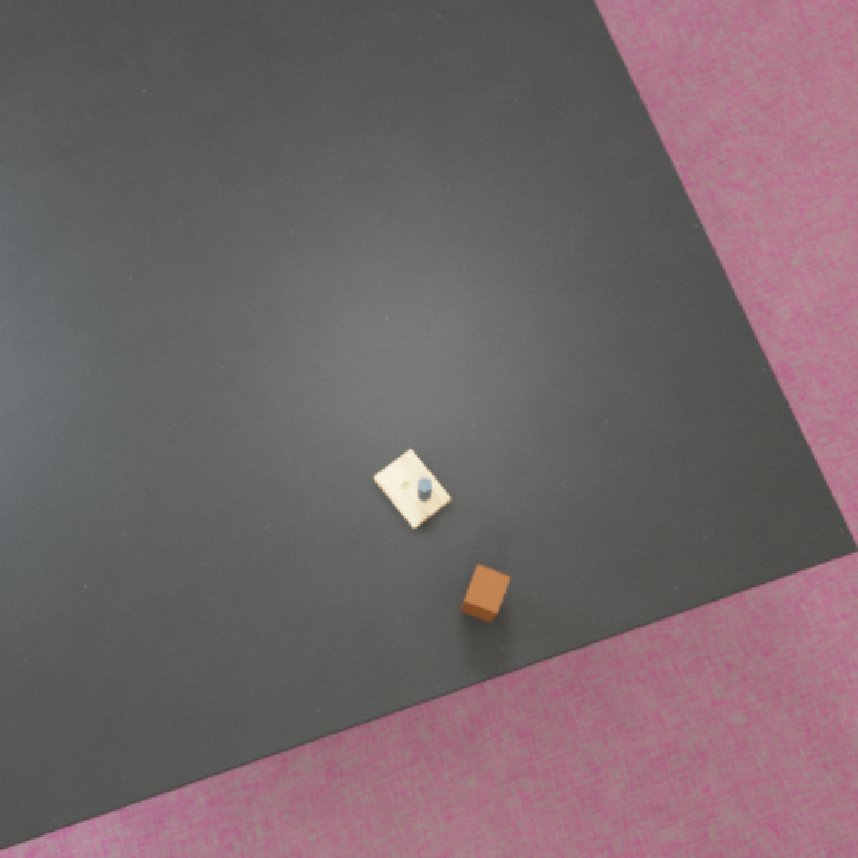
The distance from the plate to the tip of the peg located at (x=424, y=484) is 0.044 m.
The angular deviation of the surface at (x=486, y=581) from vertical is 90 degrees.
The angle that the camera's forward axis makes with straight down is 18 degrees.
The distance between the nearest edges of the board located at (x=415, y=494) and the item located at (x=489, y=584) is 0.074 m.
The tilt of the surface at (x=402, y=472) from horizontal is 0 degrees.
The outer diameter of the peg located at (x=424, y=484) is 0.014 m.
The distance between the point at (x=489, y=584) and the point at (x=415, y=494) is 0.139 m.
